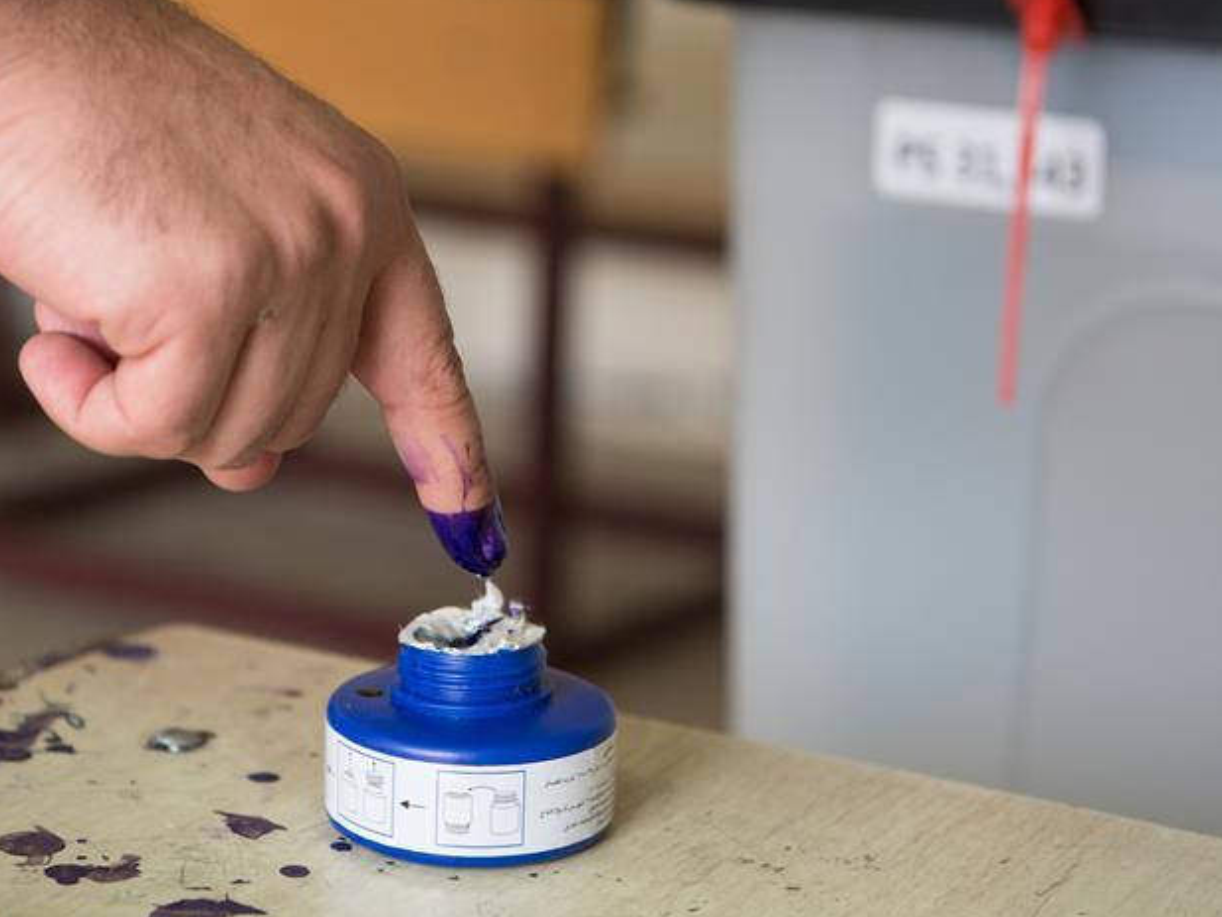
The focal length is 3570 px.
The breadth of the blue ink bottle near (x=470, y=745) is about 75 mm.
Looking through the camera, the blue ink bottle near (x=470, y=745) is about 941 mm away.
